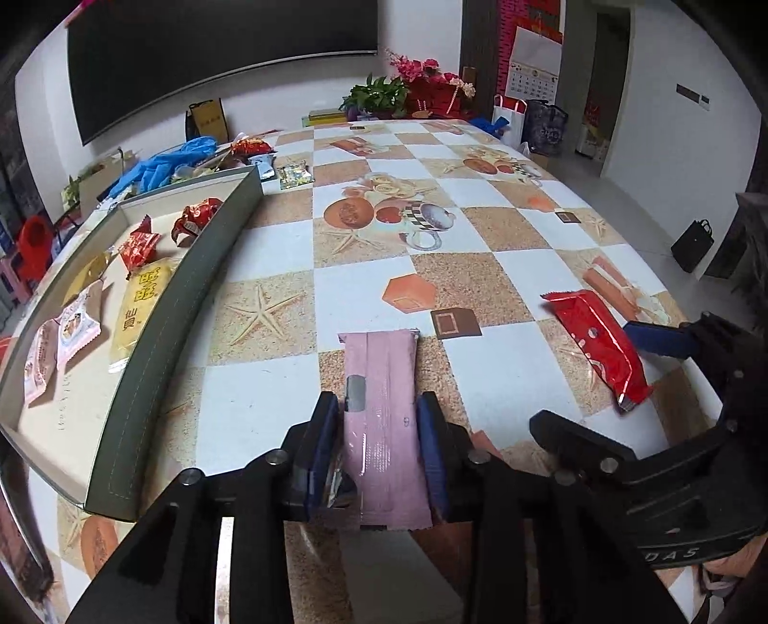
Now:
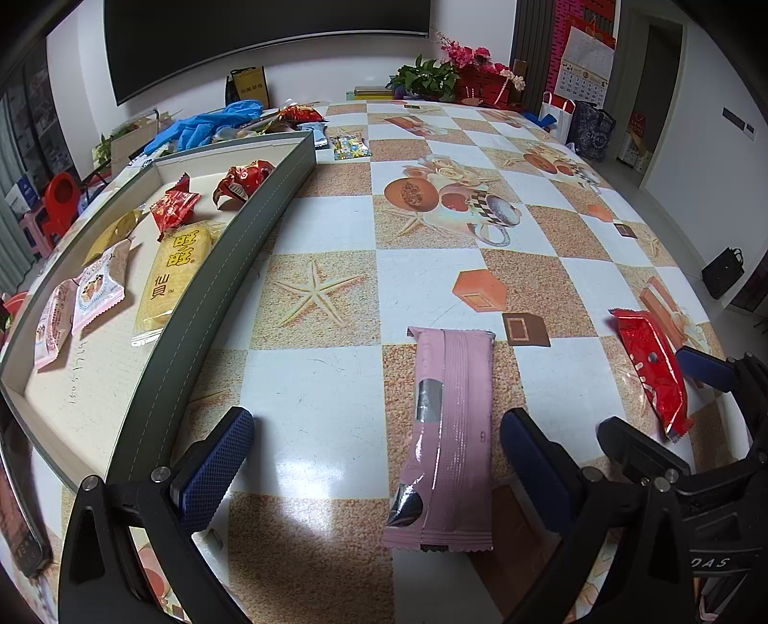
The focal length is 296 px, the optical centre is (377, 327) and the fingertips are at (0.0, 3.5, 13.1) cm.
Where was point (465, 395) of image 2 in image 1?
[388, 386]
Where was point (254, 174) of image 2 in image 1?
[205, 211]
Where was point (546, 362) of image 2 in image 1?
[478, 350]
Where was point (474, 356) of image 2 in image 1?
[396, 352]
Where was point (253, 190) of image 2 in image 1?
[203, 227]
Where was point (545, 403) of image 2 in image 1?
[478, 388]
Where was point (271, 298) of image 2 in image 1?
[224, 321]
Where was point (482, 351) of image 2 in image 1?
[403, 347]
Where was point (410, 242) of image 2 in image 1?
[345, 258]
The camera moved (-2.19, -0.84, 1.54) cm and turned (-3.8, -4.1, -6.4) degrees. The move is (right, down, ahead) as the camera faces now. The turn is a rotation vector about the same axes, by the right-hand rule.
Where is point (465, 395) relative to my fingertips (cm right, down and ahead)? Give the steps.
Same point in image 1: (388, 386)
Lens distortion: too large to triangulate
Estimated depth: about 10.3 cm
Right of the camera: about 3.2 cm
Down from the camera: about 2.5 cm
From the fingertips = (right, down, depth) - fingertips = (3.2, 2.5, 10.3) - (0.0, 3.5, 13.1) = (3.2, -1.0, -2.8) cm
Between the fingers? maybe
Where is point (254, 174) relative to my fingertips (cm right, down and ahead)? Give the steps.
Same point in image 1: (205, 211)
Lens distortion: too large to triangulate
Estimated depth: about 18.0 cm
Right of the camera: about -8.9 cm
Down from the camera: about -11.2 cm
From the fingertips = (right, down, depth) - fingertips = (-8.9, -11.2, 18.0) - (0.0, 3.5, 13.1) = (-8.9, -14.7, 4.9) cm
Between the fingers? no
